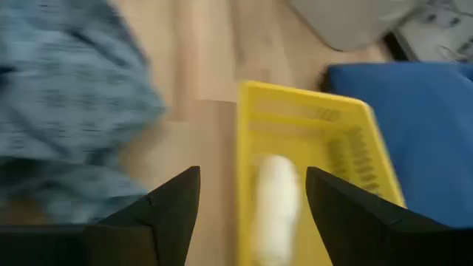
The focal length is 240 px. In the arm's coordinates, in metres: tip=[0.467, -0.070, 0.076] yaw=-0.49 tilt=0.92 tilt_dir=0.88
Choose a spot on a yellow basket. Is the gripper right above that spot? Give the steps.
Yellow basket: at (311, 126)
Spot straight below the gripper: (239, 193)
Error right in the image ≈ 0.076 m
Error up in the image ≈ 0.076 m
Image right, in the arm's axes = (cos(yaw), sin(yaw)) = (cos(-0.49), sin(-0.49)) = (0.882, -0.471)
Image up, in the arm's axes = (-sin(yaw), cos(yaw)) = (0.471, 0.882)
Move = error right × image right + error up × image up = 0.076 × (0.882, -0.471) + 0.076 × (0.471, 0.882) = (0.103, 0.031) m
Goal = tip + move = (0.467, -0.070) + (0.103, 0.031) = (0.570, -0.039) m
Distance to move = √(0.103² + 0.031²) = 0.108 m
Lined up (within 0.02 m)? 0.108 ≥ 0.02, so no
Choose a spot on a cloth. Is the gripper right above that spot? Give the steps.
Cloth: at (79, 100)
Spot straight below the gripper: (239, 193)
Error right in the image ≈ -0.088 m
Error up in the image ≈ 0.036 m
Image right, in the arm's axes = (cos(yaw), sin(yaw)) = (cos(-0.49), sin(-0.49)) = (0.882, -0.471)
Image up, in the arm's axes = (-sin(yaw), cos(yaw)) = (0.471, 0.882)
Move = error right × image right + error up × image up = -0.088 × (0.882, -0.471) + 0.036 × (0.471, 0.882) = (-0.061, 0.073) m
Goal = tip + move = (0.467, -0.070) + (-0.061, 0.073) = (0.406, 0.003) m
Distance to move = √((-0.061)² + 0.073²) = 0.095 m
Lined up (within 0.02 m)? 0.095 ≥ 0.02, so no
